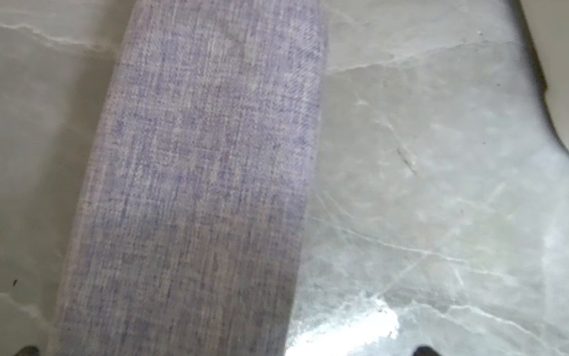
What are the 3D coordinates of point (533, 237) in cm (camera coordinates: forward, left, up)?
(17.7, -9.6, -2.1)

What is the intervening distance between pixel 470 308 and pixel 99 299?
13.5cm

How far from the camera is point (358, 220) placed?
0.506 feet

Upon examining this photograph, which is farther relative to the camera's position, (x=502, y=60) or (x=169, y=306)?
(x=502, y=60)

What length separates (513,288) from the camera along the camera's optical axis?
0.174m

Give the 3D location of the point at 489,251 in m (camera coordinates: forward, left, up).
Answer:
(0.171, -0.077, -0.026)

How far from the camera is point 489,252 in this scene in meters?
0.171

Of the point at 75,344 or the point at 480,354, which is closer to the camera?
the point at 75,344

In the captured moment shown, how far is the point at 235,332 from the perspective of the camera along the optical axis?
11.2cm

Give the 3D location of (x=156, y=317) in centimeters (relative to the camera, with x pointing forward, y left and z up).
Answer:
(10.7, 3.5, -3.5)

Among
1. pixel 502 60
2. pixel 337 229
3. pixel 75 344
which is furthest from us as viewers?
pixel 502 60

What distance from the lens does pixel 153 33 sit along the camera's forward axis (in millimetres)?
109

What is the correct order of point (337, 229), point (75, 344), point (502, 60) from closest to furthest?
point (75, 344) → point (337, 229) → point (502, 60)

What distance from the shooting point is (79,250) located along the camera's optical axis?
0.338 feet

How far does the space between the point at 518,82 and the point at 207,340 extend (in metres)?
0.154

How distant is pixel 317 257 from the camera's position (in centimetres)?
14.9

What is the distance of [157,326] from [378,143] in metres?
0.099

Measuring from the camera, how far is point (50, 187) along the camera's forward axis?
0.121 metres

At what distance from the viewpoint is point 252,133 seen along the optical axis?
4.62 inches

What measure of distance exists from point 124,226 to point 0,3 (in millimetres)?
83

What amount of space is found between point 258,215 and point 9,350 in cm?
8.8

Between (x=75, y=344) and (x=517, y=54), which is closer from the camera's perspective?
(x=75, y=344)
